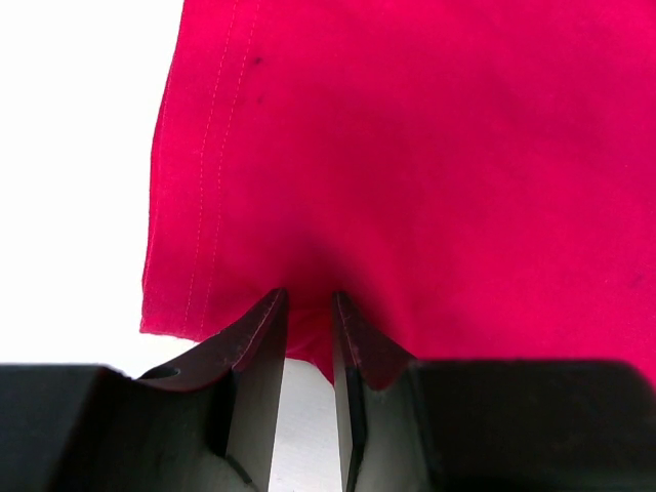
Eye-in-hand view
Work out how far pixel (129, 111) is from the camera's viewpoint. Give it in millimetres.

132

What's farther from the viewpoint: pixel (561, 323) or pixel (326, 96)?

pixel (561, 323)

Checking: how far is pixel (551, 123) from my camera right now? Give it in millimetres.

134

